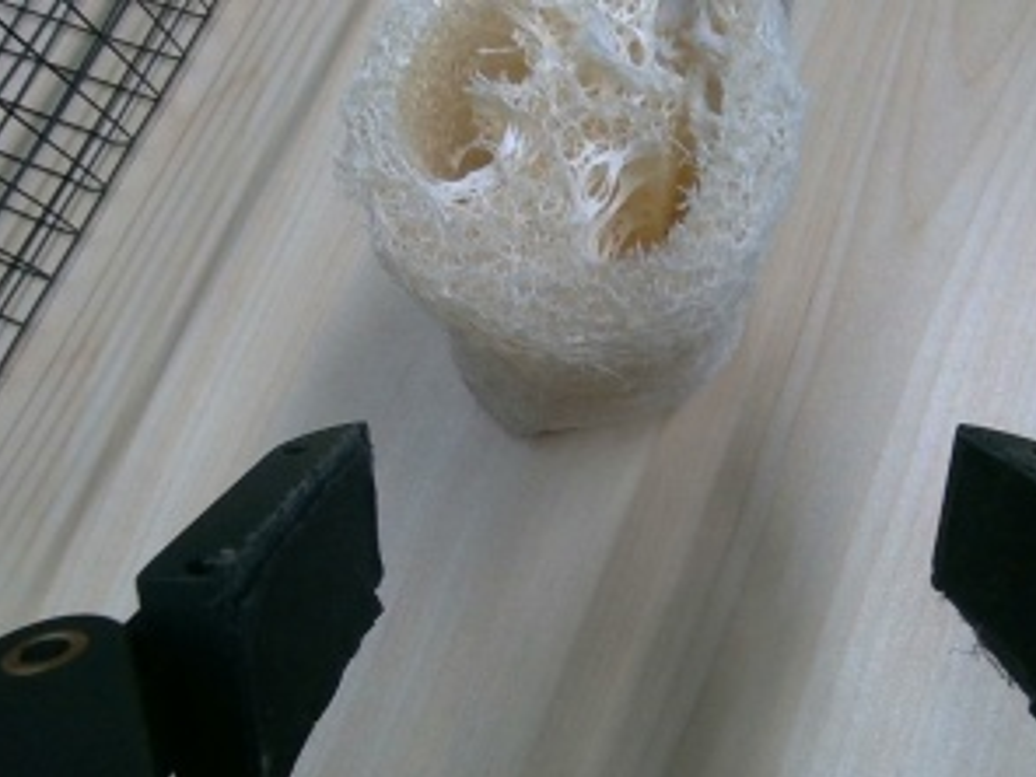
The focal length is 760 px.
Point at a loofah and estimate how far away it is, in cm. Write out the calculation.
Pixel: (586, 194)
Edges: (369, 218), (778, 218)
Span in pixels = 778 - 369 = 409 px
Actual span ≈ 5.2 cm
Distance from the camera = focal length * actual span / span in pixels = 760 * 5.2 / 409 = 9.7 cm
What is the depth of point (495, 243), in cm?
9.6
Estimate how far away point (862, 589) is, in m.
0.156
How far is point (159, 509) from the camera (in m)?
0.171
